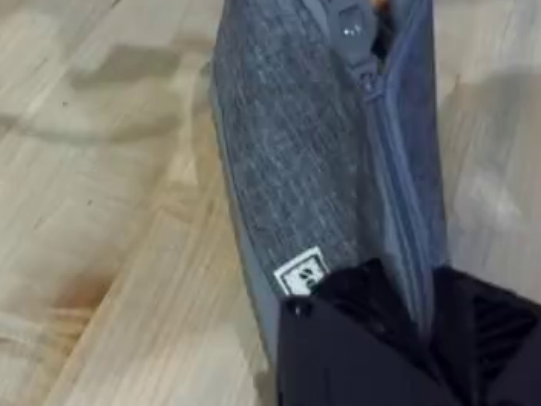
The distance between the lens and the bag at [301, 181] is 9 in.
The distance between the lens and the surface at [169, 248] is 10 in.
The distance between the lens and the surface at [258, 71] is 9 in.
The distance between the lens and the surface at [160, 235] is 11 in.
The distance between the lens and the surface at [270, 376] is 9 in.
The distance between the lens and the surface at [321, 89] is 9 in.
